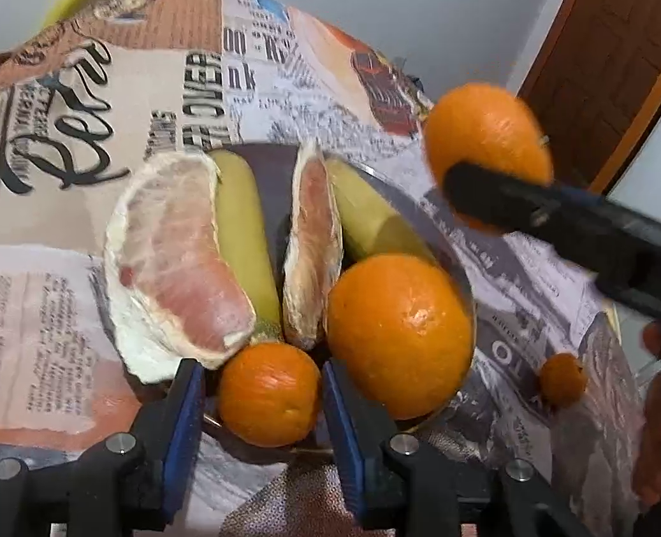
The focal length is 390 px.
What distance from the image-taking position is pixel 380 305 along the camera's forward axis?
0.135 metres

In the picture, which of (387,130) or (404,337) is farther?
(387,130)

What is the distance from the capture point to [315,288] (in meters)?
0.166

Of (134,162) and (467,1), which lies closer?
(134,162)

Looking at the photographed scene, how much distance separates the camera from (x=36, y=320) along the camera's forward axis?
13.2 centimetres

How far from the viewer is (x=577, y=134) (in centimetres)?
170.0

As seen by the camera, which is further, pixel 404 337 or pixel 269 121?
pixel 269 121

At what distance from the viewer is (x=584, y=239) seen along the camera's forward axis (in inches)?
3.45

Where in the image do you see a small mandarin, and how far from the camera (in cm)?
(269, 393), 10.3 cm

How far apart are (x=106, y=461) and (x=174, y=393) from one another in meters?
0.031

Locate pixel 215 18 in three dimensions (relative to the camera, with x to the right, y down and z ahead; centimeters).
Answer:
(-13.8, -33.2, 42.6)

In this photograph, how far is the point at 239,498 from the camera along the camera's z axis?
127 mm

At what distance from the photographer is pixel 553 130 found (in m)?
1.827

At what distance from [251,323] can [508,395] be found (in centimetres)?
15.2

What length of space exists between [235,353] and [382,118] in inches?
13.40

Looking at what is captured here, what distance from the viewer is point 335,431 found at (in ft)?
0.305

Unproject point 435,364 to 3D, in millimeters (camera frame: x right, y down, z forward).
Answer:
(38, 33, 133)
